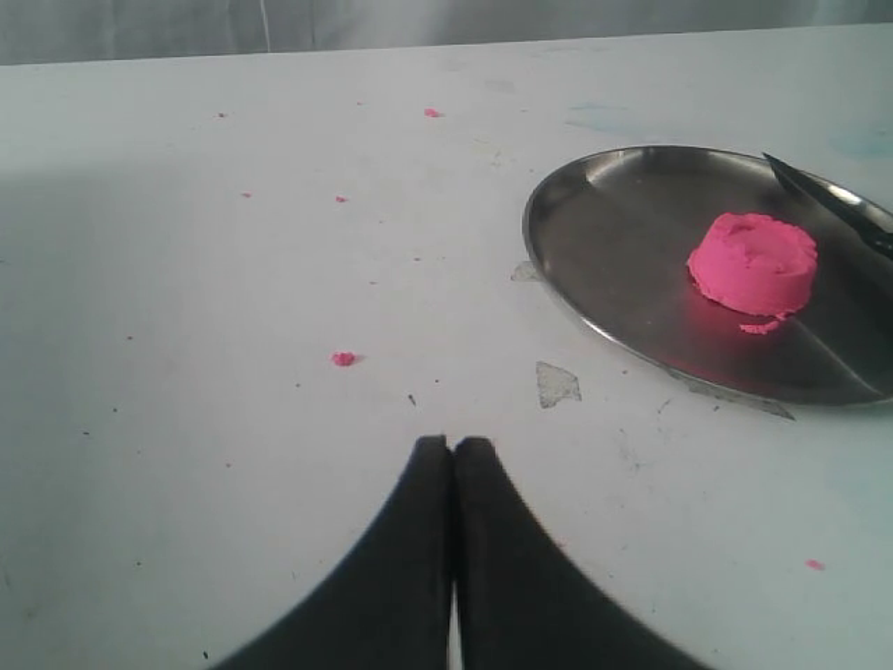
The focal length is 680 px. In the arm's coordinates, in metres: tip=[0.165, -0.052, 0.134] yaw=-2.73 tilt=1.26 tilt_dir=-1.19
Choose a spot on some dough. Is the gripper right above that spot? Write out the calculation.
Dough: pixel (754, 261)
Spot straight below the gripper: below the picture
Error right in the picture ≈ 0.179 m
Error up in the picture ≈ 0.240 m
Picture right, in the arm's axes = (cos(yaw), sin(yaw)) = (cos(-2.73), sin(-2.73)) = (-0.916, -0.400)
Picture up, in the arm's axes = (-sin(yaw), cos(yaw)) = (0.400, -0.916)
Move = error right * picture right + error up * picture up = 0.179 * (-0.916, -0.400) + 0.240 * (0.400, -0.916) = (-0.068, -0.291) m
Goal = tip + move = (0.165, -0.052) + (-0.068, -0.291) = (0.097, -0.343) m
Length of the move = sqrt((-0.068)^2 + (-0.291)^2) = 0.299 m
Lined up (within 0.02 m)? 0.299 >= 0.02, so no
